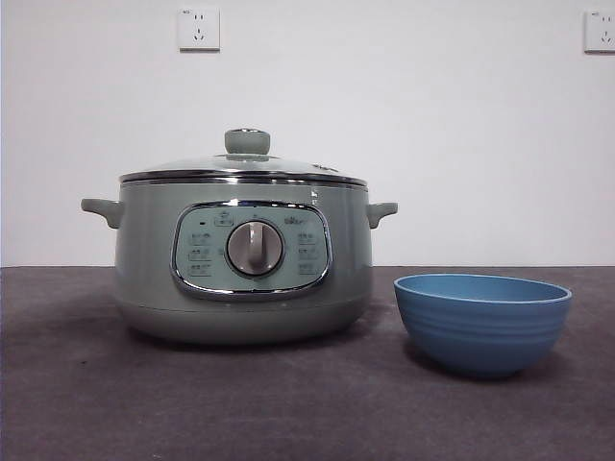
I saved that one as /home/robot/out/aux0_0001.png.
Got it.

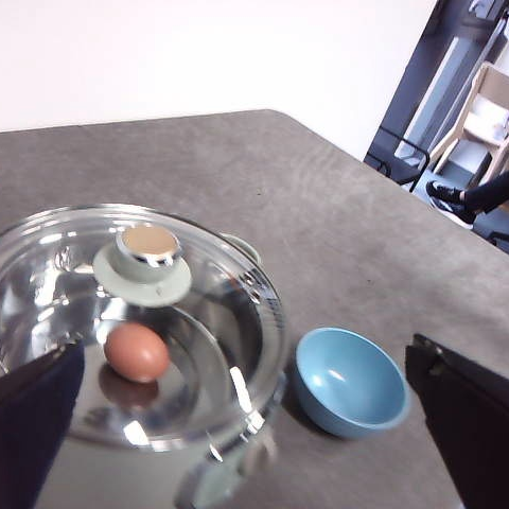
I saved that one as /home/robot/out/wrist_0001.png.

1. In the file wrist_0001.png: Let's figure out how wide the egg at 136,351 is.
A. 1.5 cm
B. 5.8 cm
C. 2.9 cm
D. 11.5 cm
B.
